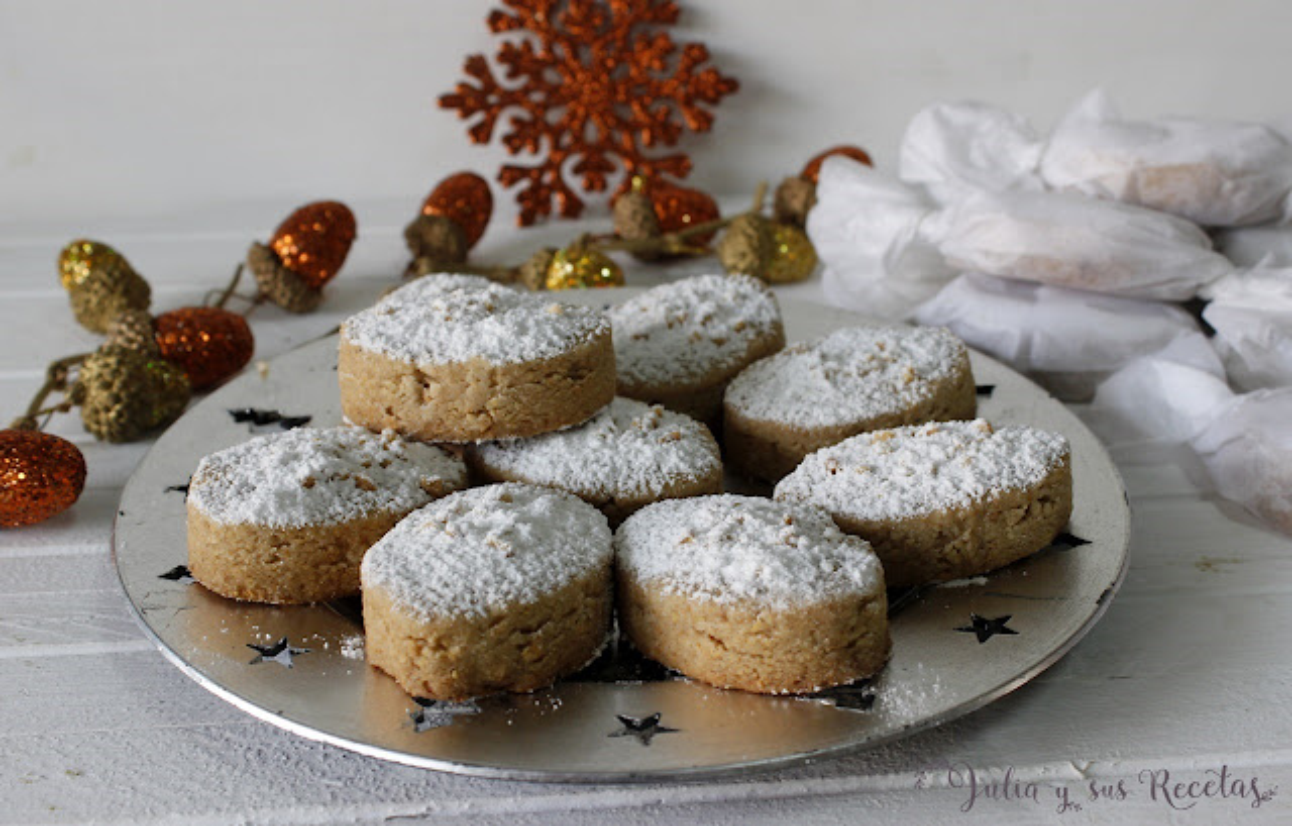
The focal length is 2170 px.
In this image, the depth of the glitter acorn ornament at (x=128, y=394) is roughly 58.5 centimeters.
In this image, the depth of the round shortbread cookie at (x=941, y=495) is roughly 48.8 centimeters.
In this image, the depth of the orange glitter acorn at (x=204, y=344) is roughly 62.2 centimeters.
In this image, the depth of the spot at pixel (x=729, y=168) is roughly 79.9 centimeters.
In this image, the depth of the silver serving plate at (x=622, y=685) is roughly 45.8 centimeters.
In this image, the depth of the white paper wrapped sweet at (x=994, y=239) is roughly 62.4 centimeters.
